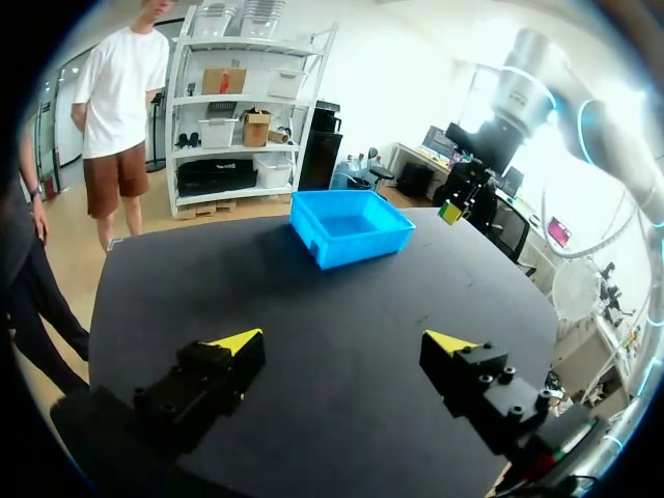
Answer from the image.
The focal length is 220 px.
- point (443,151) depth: 253.5 centimeters
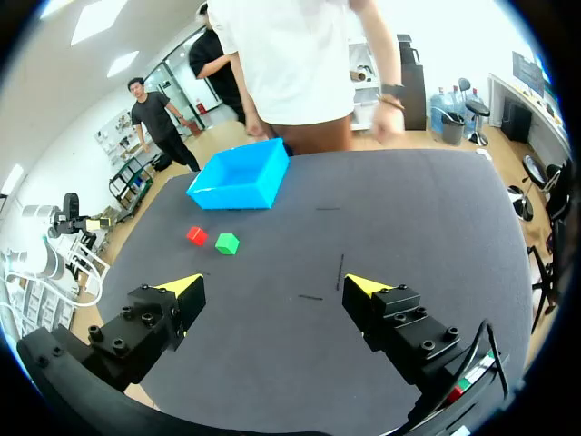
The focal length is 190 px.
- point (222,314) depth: 28.2 centimeters
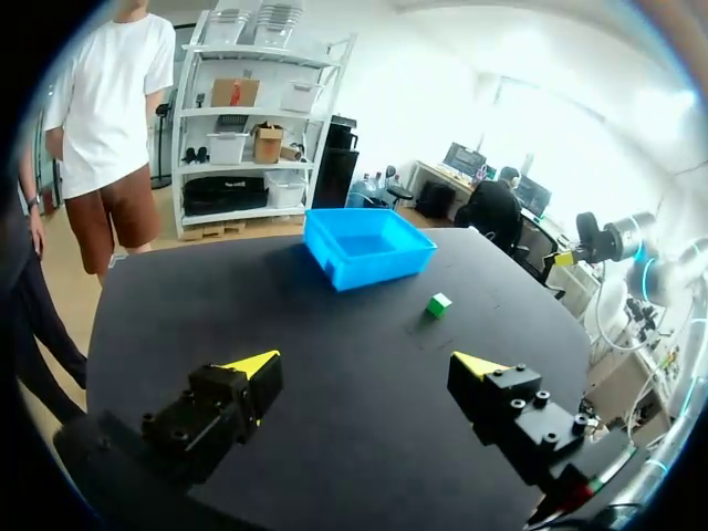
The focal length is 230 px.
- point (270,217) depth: 189.1 centimeters
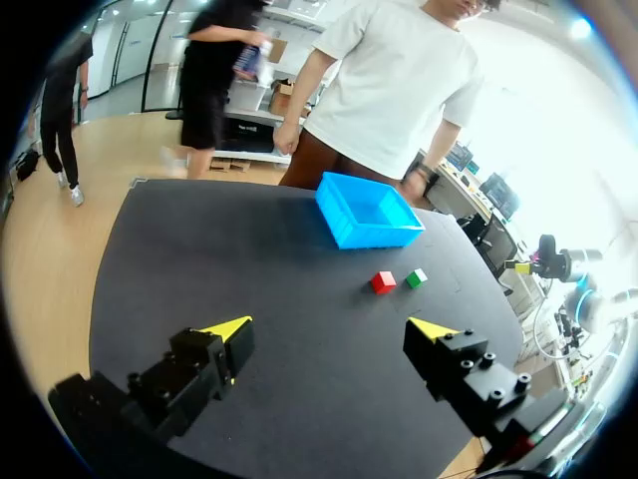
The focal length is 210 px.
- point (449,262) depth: 57.2 centimeters
